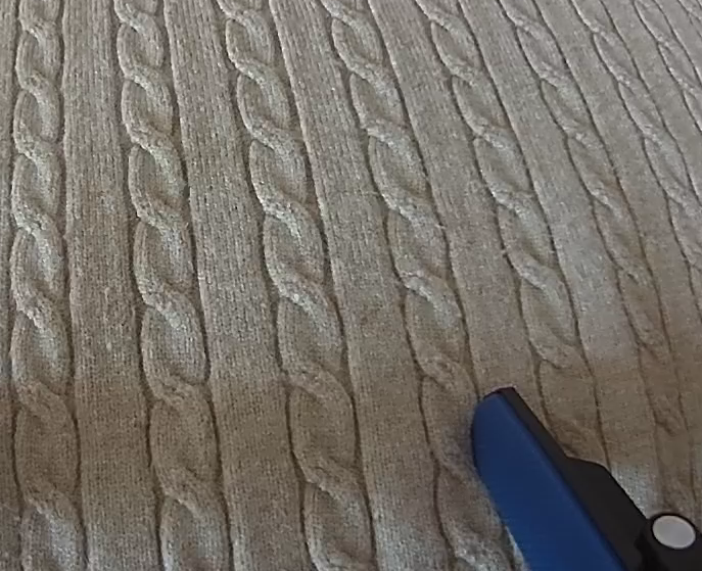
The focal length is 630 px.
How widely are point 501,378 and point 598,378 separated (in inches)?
0.92

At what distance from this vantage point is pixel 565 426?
11.9 centimetres

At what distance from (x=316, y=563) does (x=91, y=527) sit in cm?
3.7

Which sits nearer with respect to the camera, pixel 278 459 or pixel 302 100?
pixel 278 459

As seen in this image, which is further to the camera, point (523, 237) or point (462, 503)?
point (523, 237)

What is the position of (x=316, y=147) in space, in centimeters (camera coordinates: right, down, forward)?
(-0.7, -2.9, 12.9)

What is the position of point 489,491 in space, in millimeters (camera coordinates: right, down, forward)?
(25, 35, 104)

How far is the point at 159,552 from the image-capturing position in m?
0.094

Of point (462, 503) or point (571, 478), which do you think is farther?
point (462, 503)

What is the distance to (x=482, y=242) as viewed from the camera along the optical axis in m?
0.130

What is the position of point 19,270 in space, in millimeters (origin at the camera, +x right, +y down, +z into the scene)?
(-60, -2, 104)

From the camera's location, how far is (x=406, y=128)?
13.6 cm

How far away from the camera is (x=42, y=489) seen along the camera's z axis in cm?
9.3

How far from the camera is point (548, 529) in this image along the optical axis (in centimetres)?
8.7

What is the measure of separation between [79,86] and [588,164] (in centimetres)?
12.0

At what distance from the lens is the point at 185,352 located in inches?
4.23

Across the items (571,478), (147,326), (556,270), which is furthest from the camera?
(556,270)

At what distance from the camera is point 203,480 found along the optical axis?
0.099 m

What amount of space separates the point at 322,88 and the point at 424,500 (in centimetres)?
8.8

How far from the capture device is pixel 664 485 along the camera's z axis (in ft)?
0.387

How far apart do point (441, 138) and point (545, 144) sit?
0.027 metres

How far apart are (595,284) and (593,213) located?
18 millimetres

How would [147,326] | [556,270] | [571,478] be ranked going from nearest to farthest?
[571,478], [147,326], [556,270]
